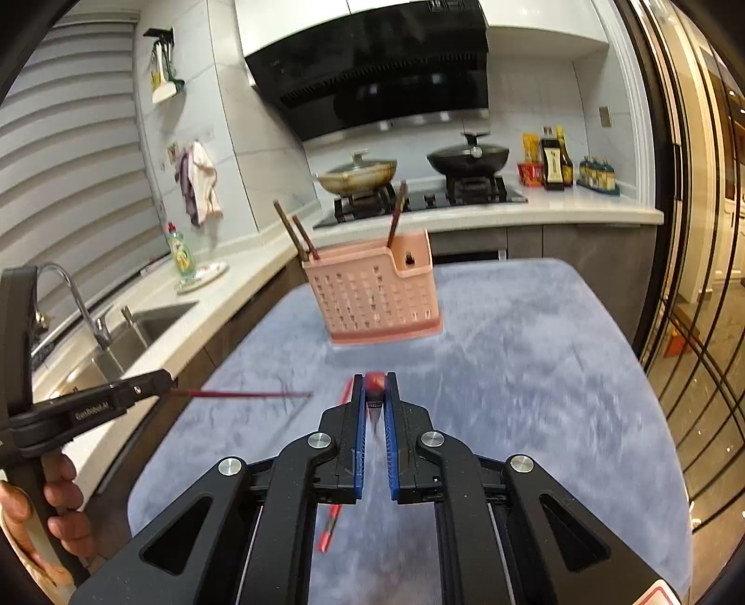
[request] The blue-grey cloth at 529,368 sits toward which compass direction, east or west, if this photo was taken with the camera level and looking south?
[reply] west
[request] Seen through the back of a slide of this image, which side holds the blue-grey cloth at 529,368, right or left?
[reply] left
